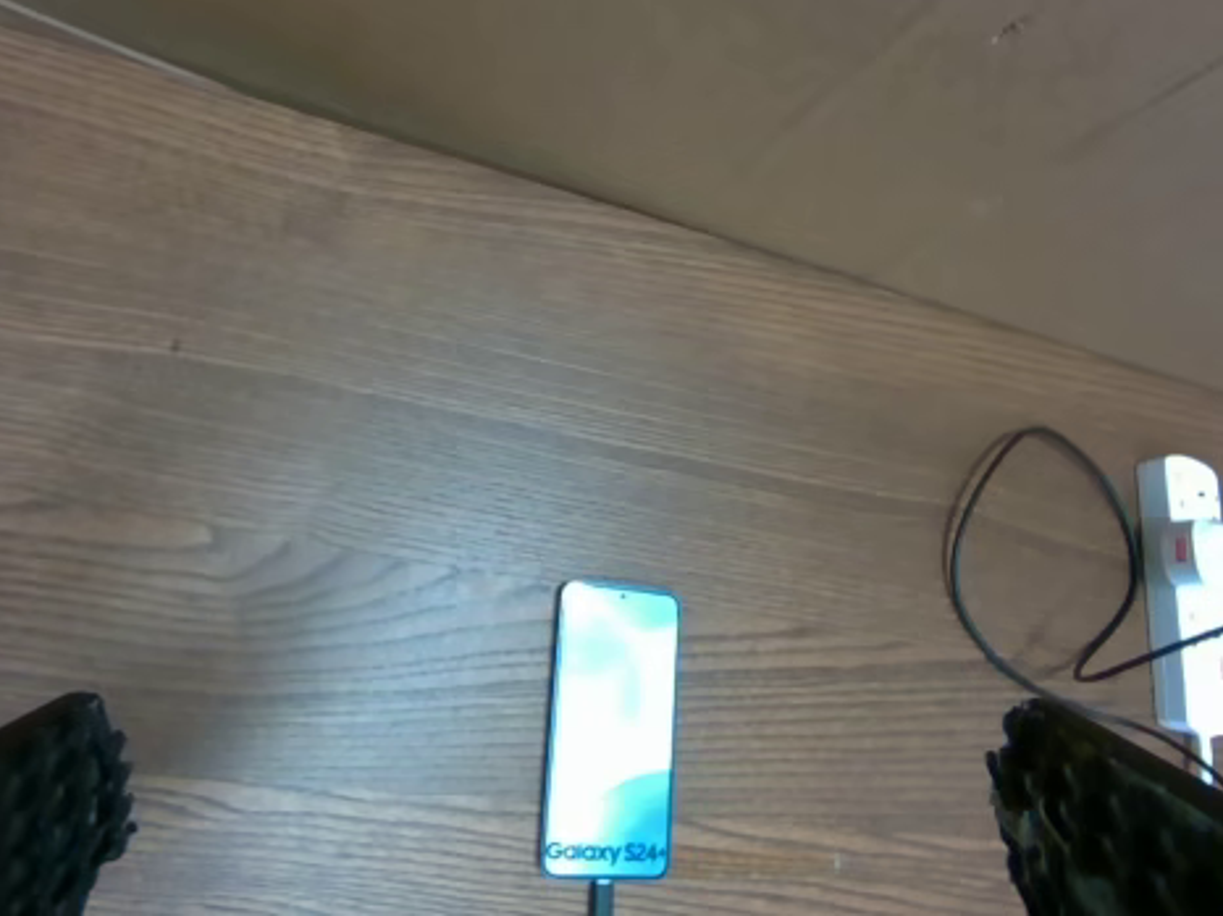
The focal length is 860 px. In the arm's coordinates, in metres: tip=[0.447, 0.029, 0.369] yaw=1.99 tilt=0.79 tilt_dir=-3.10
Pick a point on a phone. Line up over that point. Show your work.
Phone: at (607, 812)
Going straight down, the gripper lands at: (282, 684)
Error right in the picture ≈ 0.177 m
Error up in the picture ≈ -0.067 m
Picture right, in the arm's axes = (cos(yaw), sin(yaw)) = (cos(1.99), sin(1.99)) = (-0.407, 0.913)
Picture up, in the arm's axes = (-sin(yaw), cos(yaw)) = (-0.913, -0.407)
Move = error right × picture right + error up × picture up = 0.177 × (-0.407, 0.913) + (-0.067) × (-0.913, -0.407) = (-0.011, 0.189) m
Goal = tip + move = (0.447, 0.029) + (-0.011, 0.189) = (0.436, 0.218) m
Length of the move = √((-0.011)² + 0.189²) = 0.189 m
Lined up before moving (within 0.02 m)? 0.189 ≥ 0.02, so no
